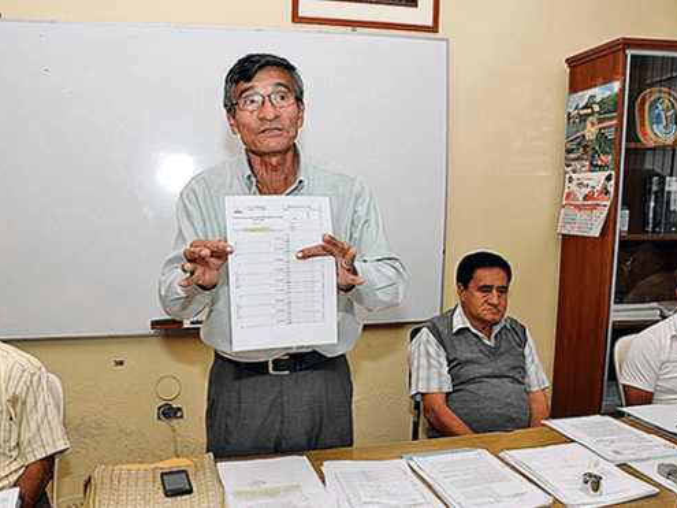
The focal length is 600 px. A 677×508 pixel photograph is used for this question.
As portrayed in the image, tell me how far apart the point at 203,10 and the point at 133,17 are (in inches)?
11.4

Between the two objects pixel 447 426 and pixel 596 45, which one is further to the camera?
pixel 596 45

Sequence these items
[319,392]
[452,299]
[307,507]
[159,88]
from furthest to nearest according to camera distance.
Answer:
1. [452,299]
2. [159,88]
3. [319,392]
4. [307,507]

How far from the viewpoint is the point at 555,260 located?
3.09 metres

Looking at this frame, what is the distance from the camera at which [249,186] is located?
1761 millimetres

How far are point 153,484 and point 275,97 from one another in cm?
103

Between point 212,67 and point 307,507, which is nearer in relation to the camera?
point 307,507

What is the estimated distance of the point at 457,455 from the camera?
1.63 metres

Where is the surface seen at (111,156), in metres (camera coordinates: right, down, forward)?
(-0.95, -0.41, 2.48)

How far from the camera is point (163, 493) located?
1350 millimetres

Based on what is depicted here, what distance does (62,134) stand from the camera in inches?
95.2

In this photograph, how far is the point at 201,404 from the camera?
271 cm

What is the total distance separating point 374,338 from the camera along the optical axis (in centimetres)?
287

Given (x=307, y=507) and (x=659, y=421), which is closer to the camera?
(x=307, y=507)

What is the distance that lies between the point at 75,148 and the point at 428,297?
170 centimetres

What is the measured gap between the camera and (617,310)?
9.35ft

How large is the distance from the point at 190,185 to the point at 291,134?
332mm

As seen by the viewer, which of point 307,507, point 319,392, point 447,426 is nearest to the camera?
point 307,507

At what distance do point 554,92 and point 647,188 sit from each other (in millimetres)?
619

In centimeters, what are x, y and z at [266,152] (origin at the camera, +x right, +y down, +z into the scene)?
(-20, -28, 168)

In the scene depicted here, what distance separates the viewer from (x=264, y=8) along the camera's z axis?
2595 millimetres

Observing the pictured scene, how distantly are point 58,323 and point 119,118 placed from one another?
0.90m

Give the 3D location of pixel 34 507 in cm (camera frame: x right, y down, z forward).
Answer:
(-89, 74, 172)
